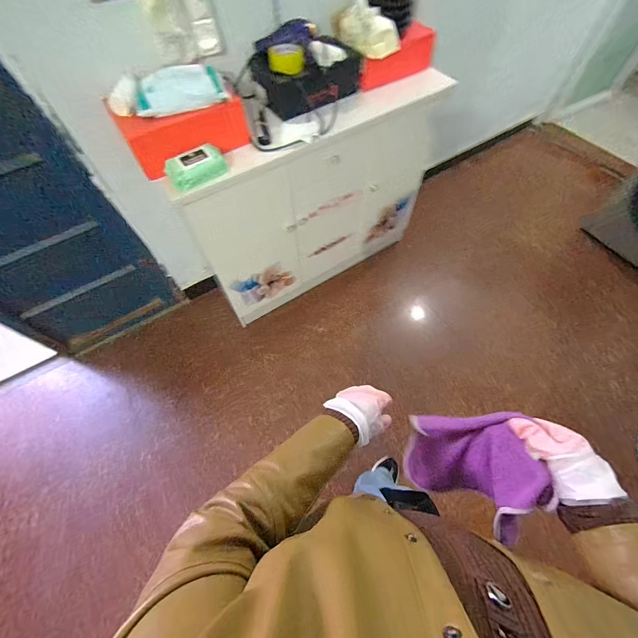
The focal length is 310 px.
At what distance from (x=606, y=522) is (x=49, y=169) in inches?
69.17

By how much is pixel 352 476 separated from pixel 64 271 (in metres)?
1.501

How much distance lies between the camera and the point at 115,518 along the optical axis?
120.0 centimetres

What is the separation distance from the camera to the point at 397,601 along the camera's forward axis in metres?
0.202

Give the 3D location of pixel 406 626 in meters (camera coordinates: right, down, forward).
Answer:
(0.053, 0.188, 0.187)

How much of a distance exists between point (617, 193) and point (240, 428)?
2.724m

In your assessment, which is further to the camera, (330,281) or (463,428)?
(330,281)

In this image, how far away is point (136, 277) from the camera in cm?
149.2

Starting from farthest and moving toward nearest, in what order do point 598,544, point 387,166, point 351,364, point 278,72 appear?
point 351,364 > point 387,166 > point 278,72 > point 598,544

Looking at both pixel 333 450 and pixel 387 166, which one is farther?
pixel 387 166

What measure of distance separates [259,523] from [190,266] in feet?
4.593

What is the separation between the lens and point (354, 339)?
1.639 meters

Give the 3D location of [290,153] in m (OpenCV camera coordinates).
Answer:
(-0.094, -0.548, 1.016)

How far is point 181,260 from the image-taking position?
147.4cm

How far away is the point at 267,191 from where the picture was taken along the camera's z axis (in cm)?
112.3

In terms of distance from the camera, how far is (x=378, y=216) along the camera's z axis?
5.055 ft

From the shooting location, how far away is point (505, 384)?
1438 millimetres

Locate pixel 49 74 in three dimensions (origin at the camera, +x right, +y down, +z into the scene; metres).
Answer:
(-0.730, -0.660, 0.827)

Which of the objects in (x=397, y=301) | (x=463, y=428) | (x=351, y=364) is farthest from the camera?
(x=397, y=301)

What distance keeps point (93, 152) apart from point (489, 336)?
74.89 inches

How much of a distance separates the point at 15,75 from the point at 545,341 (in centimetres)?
231.5

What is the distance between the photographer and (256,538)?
0.323 meters

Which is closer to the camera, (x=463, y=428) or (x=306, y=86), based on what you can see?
(x=463, y=428)
